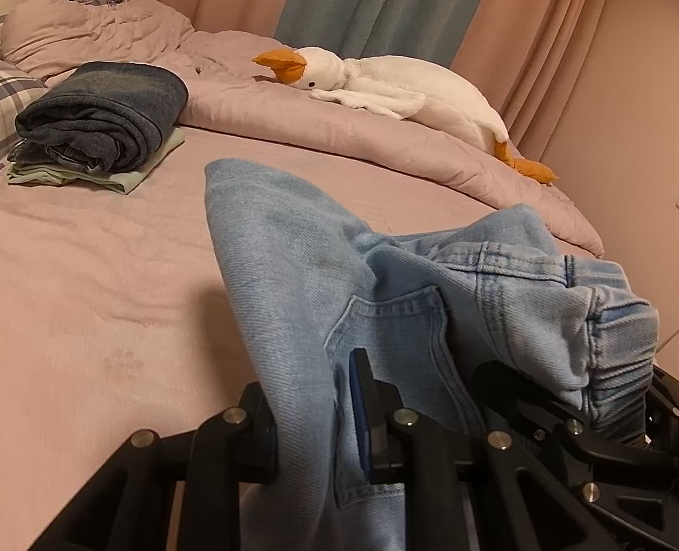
<question>What distance is the point at (281, 507) from the camera at (inches)? Answer in JSON.</question>
<answer>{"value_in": 3.0}</answer>
<question>The point at (281, 507) from the point at (269, 353), distance (inches)? Answer in JSON.</question>
<answer>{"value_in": 2.1}</answer>
<question>is the light blue jeans at (286, 273) more distant from the lens than the point at (459, 135)
Answer in JSON.</question>
<answer>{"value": false}</answer>
<question>Quick one: depth of the point at (532, 63) (inches)? Answer in JSON.</question>
<answer>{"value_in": 41.7}</answer>
<question>What's the distance from my viewpoint to the point at (451, 256) (inches)? Answer in JSON.</question>
<answer>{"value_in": 5.4}</answer>
